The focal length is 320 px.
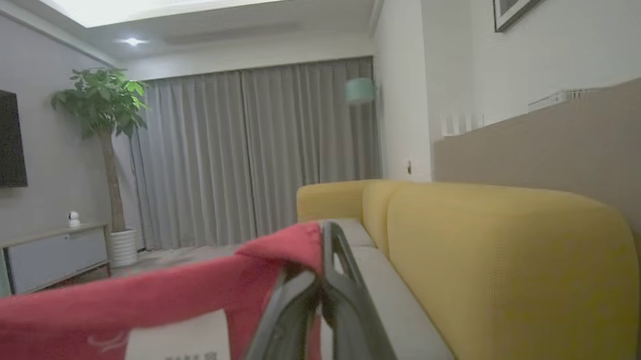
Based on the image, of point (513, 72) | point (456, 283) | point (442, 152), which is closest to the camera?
point (456, 283)

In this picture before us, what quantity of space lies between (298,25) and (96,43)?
2.227 m

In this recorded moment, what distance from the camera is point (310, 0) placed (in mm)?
3166

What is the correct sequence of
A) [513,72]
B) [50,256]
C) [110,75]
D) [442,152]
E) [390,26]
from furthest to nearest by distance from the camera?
[110,75]
[390,26]
[50,256]
[442,152]
[513,72]

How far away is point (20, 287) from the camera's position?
1.977 metres

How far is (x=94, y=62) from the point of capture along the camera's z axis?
3428 millimetres

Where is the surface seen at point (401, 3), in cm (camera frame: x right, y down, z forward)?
(56.1, -122.3, 234.3)

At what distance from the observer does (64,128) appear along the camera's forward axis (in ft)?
9.406

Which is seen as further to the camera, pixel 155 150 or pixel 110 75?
pixel 155 150

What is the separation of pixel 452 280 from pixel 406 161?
182.0 cm

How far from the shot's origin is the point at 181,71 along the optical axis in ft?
12.903

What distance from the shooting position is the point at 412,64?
2178mm

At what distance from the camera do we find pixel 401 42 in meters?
2.448

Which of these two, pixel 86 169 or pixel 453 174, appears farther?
pixel 86 169

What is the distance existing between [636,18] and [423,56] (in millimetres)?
1124

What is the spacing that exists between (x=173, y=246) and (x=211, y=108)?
5.799 feet

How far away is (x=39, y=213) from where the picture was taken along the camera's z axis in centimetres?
247.4

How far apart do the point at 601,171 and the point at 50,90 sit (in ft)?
12.126

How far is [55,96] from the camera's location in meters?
2.799

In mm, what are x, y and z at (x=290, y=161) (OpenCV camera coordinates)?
(-362, -220, 3901)

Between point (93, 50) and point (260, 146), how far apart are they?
2010 millimetres

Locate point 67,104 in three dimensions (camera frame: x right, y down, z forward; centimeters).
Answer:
(-226.8, -68.2, 289.1)

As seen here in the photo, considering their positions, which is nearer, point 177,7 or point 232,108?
point 177,7
